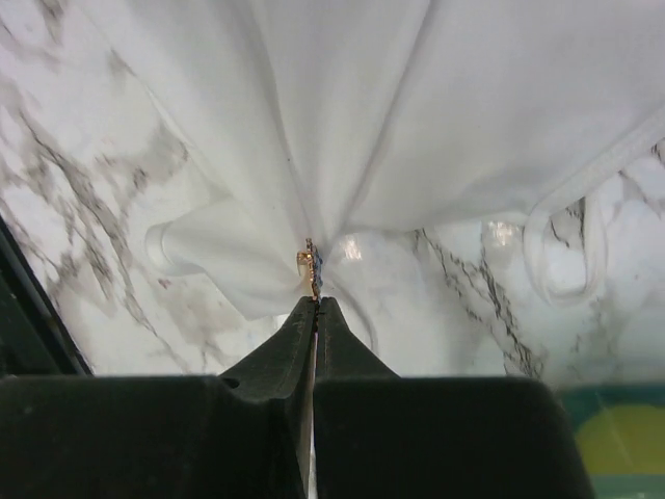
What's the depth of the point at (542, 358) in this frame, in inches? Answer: ~8.6 inches.
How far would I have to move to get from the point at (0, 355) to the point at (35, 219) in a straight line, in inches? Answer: ~6.2 inches.
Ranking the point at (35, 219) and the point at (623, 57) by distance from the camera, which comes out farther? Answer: The point at (35, 219).
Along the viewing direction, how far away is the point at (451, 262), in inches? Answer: ~8.1 inches.
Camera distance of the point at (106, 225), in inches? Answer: ~10.0 inches.
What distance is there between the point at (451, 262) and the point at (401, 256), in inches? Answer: ~1.0 inches.
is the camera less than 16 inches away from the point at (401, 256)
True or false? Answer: True.
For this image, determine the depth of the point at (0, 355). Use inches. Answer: ~13.5 inches.
